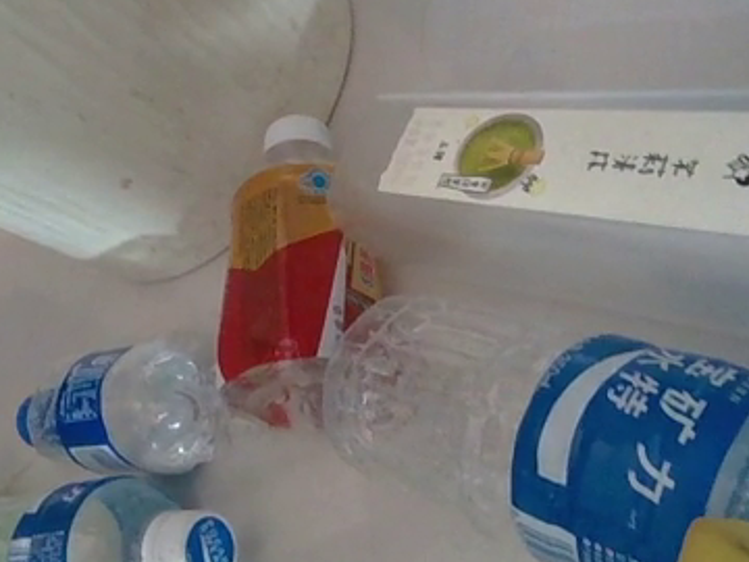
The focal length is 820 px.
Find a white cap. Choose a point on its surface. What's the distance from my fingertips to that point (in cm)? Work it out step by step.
Where the fingertips would meet: pixel (274, 556), depth: about 9.4 cm
White cap: pixel (190, 546), depth: about 29.1 cm
Forward = object depth - fingertip depth = 29.1 - 9.4 = 19.7 cm
Right of the fingertips: about -2.7 cm
Down from the fingertips: about 6.7 cm
Straight-line distance = sqrt(forward^2 + right^2 + down^2) = sqrt(19.7^2 + (-2.7)^2 + 6.7^2) = 21.0 cm
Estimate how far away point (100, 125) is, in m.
0.343
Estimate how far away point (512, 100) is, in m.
0.256
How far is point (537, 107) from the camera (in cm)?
24.6
